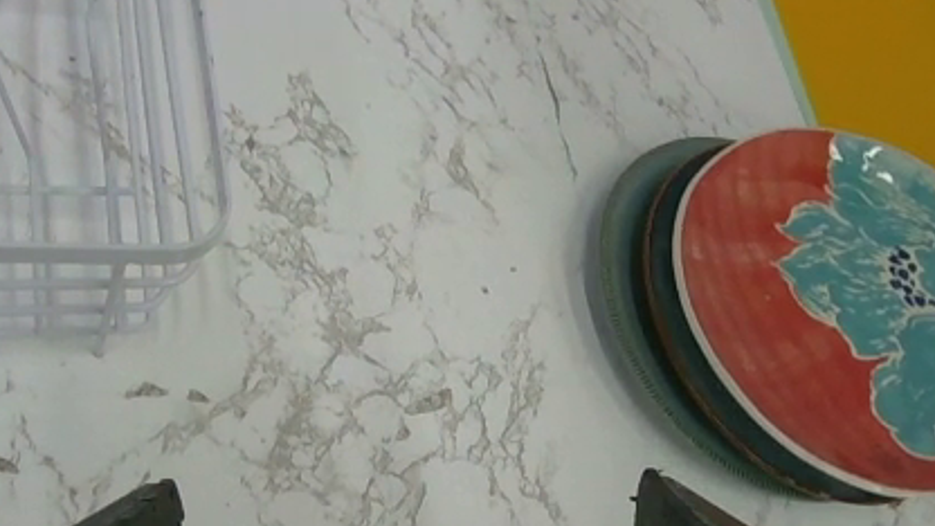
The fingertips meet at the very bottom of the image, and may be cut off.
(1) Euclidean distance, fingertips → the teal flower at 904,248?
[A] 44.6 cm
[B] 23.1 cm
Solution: A
